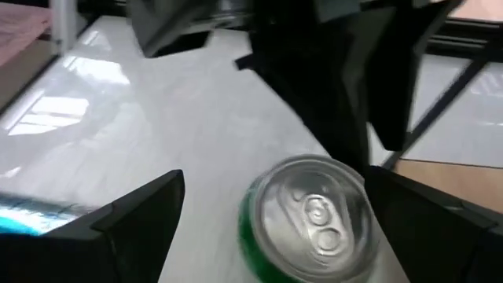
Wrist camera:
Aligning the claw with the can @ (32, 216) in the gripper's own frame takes 6 inches to the left and 2 inches down.
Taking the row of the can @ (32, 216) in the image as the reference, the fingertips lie above it.
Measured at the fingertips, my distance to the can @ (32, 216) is 7 inches.
